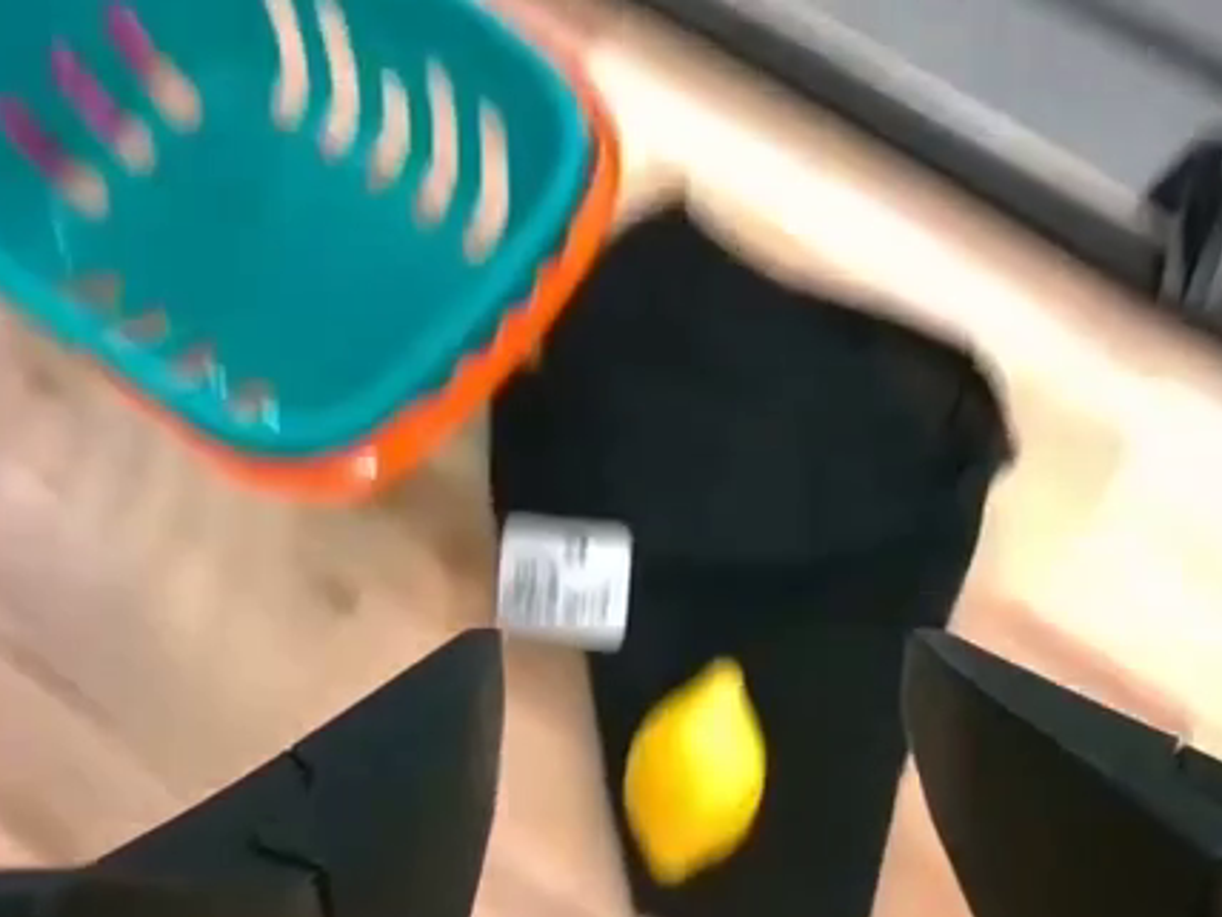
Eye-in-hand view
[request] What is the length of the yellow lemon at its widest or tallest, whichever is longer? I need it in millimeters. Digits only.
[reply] 66
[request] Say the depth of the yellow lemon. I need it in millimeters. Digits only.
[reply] 305
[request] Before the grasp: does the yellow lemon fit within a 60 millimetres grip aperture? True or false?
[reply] True
